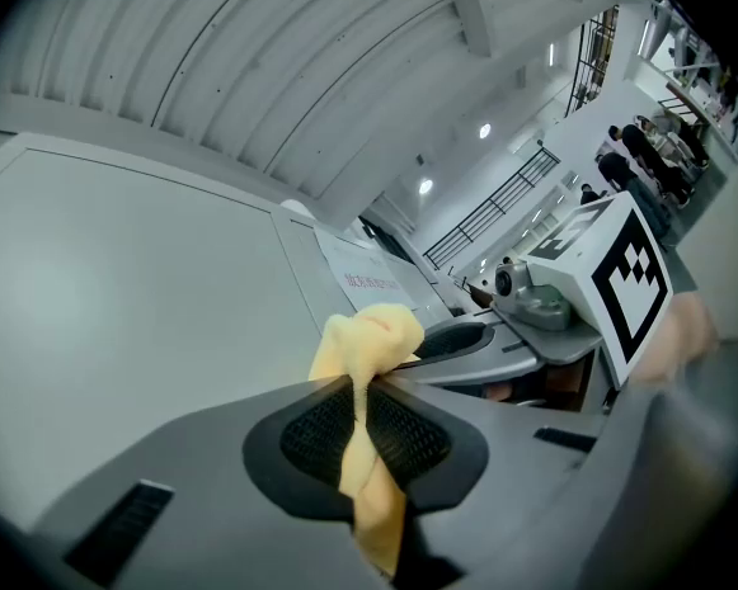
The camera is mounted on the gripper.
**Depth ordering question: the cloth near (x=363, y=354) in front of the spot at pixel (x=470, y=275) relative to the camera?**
Yes

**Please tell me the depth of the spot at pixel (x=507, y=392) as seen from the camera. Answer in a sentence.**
The camera sees the spot at pixel (x=507, y=392) at a depth of 8.9 cm.

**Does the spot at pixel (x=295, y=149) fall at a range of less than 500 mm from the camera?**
No

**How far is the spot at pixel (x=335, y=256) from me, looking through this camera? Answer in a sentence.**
From the lens, the spot at pixel (x=335, y=256) is about 25.6 cm away.

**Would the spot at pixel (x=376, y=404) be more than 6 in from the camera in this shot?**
No

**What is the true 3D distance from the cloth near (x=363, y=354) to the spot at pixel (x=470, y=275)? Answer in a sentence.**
The direct distance between the cloth near (x=363, y=354) and the spot at pixel (x=470, y=275) works out to 702.3 cm.

